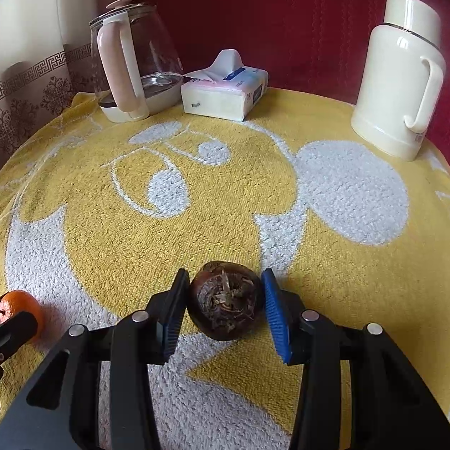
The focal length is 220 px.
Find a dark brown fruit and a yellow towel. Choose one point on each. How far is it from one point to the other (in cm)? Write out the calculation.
Dark brown fruit: pixel (226, 297), depth ~ 10.1 cm
Yellow towel: pixel (90, 220), depth ~ 17.0 cm
Gap across the image ~ 12.6 cm
Depth gap = 17.0 - 10.1 = 6.9 cm
Distance = sqrt(gap across the image**2 + depth gap**2) = sqrt(12.6**2 + 6.9**2) = 14.4 cm
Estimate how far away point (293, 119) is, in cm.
27.0
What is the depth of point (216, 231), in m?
0.158
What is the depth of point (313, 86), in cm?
60.9
